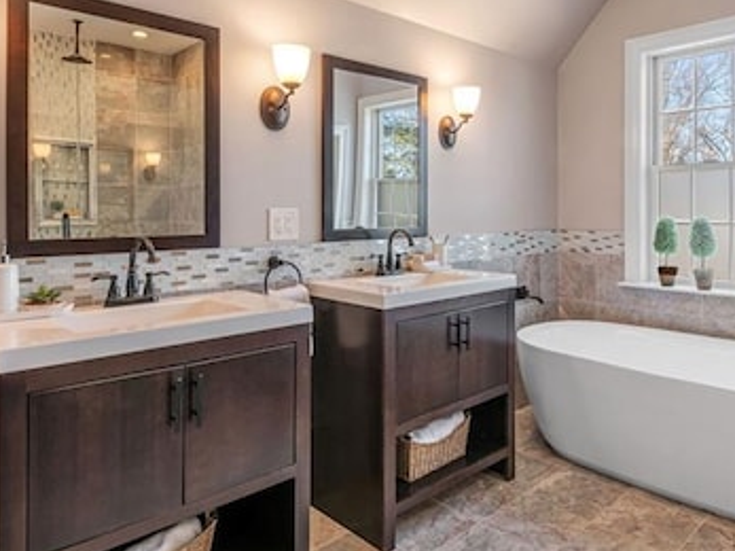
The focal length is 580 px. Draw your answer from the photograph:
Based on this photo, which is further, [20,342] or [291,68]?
[291,68]

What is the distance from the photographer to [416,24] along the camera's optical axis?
9.56 ft

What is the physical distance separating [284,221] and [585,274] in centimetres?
211

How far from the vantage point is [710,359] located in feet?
9.58

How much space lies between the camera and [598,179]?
355cm

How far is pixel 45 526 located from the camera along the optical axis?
1.64 meters

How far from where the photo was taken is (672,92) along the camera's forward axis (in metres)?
3.26

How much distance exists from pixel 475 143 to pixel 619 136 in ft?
3.16

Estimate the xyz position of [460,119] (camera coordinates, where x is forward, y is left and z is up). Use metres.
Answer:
(3.14, -0.54, 0.89)

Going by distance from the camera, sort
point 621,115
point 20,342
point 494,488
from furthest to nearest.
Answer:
point 621,115, point 494,488, point 20,342

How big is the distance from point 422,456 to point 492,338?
1.99 ft

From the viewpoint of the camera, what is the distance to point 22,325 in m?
1.81

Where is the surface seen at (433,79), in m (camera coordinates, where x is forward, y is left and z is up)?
(3.07, -0.37, 1.09)

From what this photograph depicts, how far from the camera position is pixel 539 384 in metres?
2.95

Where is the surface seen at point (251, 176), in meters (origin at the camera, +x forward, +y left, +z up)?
(2.43, 0.47, 0.42)

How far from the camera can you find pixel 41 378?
1.57 m

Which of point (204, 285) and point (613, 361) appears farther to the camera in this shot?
point (613, 361)

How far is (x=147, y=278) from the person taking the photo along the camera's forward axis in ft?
7.08

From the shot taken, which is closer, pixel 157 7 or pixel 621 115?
pixel 157 7

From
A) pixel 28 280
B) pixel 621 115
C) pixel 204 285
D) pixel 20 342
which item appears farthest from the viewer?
pixel 621 115

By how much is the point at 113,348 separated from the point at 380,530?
4.19ft

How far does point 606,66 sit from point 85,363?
10.7 feet

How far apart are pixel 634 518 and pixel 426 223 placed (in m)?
1.66
